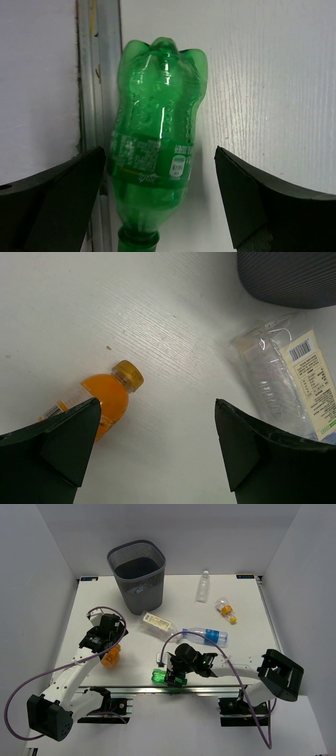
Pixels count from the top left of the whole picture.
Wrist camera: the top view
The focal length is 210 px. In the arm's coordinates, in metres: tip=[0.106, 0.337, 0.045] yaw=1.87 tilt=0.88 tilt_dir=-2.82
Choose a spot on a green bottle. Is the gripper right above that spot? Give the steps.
Green bottle: at (155, 152)
Going straight down, the gripper lands at: (159, 151)
Gap right in the picture ≈ 0.000 m
Gap up in the picture ≈ 0.003 m
Picture right, in the arm's axes = (cos(yaw), sin(yaw)) = (cos(1.87), sin(1.87)) = (-0.295, 0.956)
Picture up, in the arm's axes = (-sin(yaw), cos(yaw)) = (-0.956, -0.295)
Move = gap right * picture right + gap up * picture up = 0.000 * (-0.295, 0.956) + 0.003 * (-0.956, -0.295) = (-0.003, -0.001) m
Goal = tip + move = (0.106, 0.337) + (-0.003, -0.001) = (0.103, 0.336) m
Distance to move = sqrt((-0.003)^2 + (-0.001)^2) = 0.003 m
Lined up (within 0.02 m)? 0.003 < 0.02, so yes
